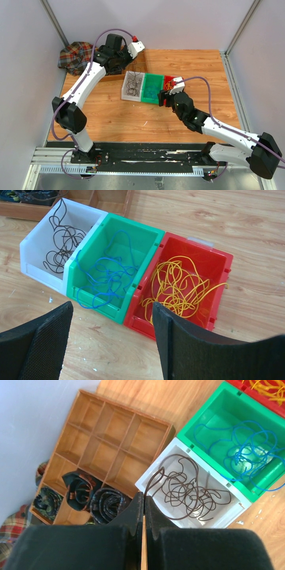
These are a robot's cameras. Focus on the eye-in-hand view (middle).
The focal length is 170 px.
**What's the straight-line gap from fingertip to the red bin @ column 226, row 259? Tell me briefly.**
0.230 m.

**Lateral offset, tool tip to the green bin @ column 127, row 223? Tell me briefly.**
Roughly 0.021 m right.

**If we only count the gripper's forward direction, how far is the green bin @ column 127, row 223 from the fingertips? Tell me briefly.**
0.220 m from the fingertips.

